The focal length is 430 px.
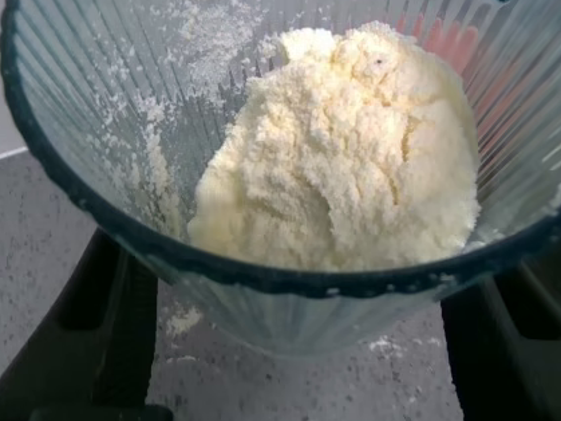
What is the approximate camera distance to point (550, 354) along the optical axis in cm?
8.1

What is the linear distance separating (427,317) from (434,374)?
0.034m

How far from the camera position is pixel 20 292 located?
287 millimetres

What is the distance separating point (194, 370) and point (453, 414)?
0.151m

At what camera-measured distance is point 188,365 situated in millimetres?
261

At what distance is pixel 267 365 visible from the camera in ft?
0.856

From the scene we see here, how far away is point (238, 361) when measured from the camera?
26.2 cm

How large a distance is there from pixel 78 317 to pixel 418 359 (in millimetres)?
227

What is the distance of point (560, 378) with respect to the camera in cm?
7.7

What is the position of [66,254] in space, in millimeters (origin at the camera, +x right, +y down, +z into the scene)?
(-154, 31, 302)

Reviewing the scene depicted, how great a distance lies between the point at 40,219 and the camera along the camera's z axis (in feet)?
1.039

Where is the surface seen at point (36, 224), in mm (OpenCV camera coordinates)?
(-184, 11, 315)

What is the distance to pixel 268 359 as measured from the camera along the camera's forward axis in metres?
0.262

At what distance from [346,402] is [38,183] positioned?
0.279 metres

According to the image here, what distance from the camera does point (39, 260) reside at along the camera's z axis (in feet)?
0.982

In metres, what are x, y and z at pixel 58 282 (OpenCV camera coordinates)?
(-0.155, 0.050, 0.290)

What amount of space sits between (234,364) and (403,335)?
0.344 ft
